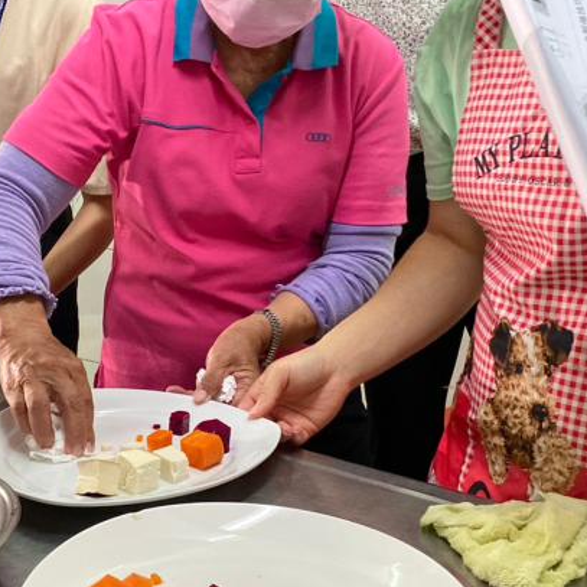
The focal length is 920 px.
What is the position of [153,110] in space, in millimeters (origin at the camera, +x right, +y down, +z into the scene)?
(-222, -291, 1456)

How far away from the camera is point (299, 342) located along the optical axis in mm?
1478

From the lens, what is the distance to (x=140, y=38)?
4.79ft

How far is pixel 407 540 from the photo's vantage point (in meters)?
1.03

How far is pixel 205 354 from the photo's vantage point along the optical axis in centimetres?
154

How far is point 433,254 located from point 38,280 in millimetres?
575

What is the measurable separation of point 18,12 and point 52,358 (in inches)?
35.9

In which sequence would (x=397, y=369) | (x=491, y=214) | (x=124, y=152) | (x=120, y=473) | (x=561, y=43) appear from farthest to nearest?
1. (x=397, y=369)
2. (x=124, y=152)
3. (x=491, y=214)
4. (x=120, y=473)
5. (x=561, y=43)

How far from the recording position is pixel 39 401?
1142 millimetres

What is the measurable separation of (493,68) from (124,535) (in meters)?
0.77

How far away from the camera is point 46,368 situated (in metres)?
1.18

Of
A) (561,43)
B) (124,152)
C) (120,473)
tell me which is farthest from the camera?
(124,152)

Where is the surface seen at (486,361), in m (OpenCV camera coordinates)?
(0.26, 0.09, 1.29)

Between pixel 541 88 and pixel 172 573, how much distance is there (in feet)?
1.87

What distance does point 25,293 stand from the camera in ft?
4.15

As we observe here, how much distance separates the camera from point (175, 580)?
907 mm

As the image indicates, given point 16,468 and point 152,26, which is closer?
point 16,468

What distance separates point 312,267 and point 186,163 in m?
0.26

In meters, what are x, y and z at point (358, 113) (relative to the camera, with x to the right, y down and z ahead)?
(0.11, -0.29, 1.52)

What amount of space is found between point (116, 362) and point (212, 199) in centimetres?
36

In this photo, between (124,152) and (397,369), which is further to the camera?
(397,369)

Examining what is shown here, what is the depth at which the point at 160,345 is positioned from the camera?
1553mm

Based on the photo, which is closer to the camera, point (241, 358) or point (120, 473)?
point (120, 473)
